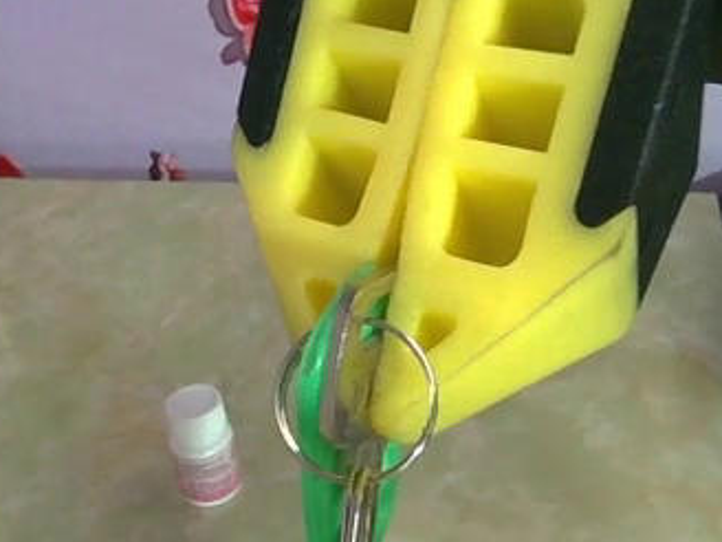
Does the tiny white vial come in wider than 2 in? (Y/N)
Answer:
N
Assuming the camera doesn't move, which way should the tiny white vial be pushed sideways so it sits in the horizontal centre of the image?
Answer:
right
